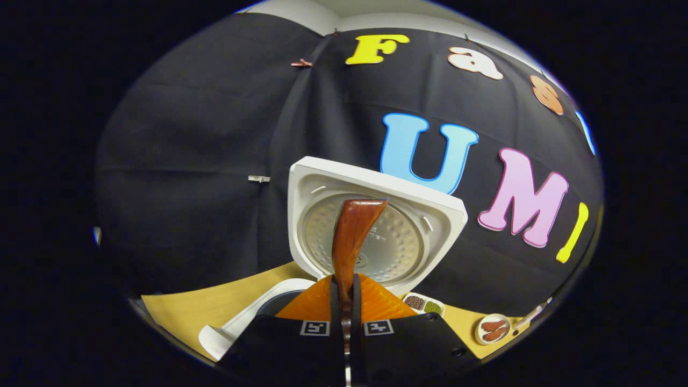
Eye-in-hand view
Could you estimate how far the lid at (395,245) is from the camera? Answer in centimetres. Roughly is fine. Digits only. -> 22
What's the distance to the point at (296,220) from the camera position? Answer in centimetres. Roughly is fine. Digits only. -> 25
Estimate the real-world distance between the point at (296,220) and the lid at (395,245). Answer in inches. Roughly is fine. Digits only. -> 6
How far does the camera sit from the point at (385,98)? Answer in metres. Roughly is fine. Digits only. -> 0.51
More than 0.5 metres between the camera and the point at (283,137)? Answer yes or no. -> yes
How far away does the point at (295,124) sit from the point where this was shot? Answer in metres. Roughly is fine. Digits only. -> 0.66
